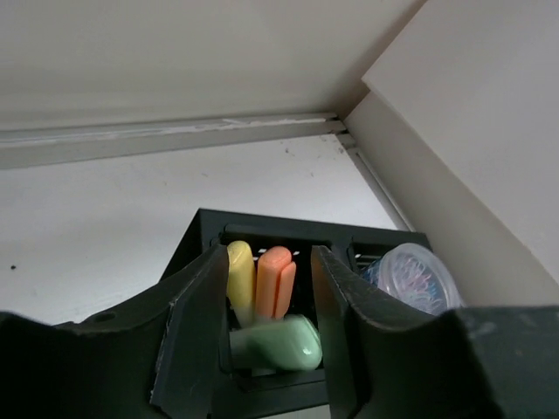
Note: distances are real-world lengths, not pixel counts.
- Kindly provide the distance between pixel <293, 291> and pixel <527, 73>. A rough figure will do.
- They're about 15 in apart.
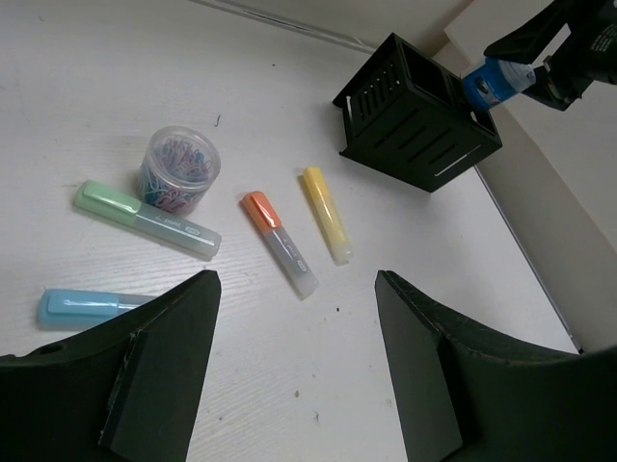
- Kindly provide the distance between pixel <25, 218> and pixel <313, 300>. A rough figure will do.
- They're about 10 in apart.
